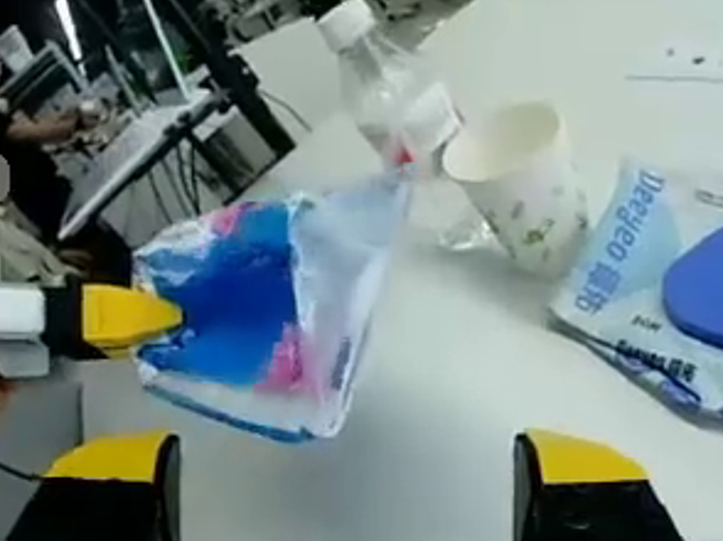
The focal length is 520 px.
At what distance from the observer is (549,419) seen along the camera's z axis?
22.7cm

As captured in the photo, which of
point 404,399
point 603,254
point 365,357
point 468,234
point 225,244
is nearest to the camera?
point 225,244

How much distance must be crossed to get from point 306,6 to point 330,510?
5264 millimetres

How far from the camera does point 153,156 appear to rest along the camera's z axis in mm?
608

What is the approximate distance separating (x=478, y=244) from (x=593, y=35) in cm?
30.0

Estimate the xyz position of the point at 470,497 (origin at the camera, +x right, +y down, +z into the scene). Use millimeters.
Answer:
(51, 106, 220)

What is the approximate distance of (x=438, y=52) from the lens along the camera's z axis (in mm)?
694

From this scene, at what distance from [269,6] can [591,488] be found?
5.459 metres

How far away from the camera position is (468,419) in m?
0.253

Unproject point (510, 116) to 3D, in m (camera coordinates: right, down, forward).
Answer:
(0.087, -0.087, 0.282)

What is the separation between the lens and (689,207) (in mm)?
236

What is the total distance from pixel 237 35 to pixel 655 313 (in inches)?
213.17

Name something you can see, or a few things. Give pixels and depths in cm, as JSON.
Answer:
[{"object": "paper cup", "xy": [520, 188], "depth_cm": 24.5}, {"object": "red label", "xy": [402, 153], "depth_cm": 29.9}]

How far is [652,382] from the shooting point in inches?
7.81

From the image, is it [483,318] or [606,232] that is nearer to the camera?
[606,232]

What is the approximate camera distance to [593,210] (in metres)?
0.304

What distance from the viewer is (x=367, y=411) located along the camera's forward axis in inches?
11.67

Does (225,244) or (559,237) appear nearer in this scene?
(225,244)
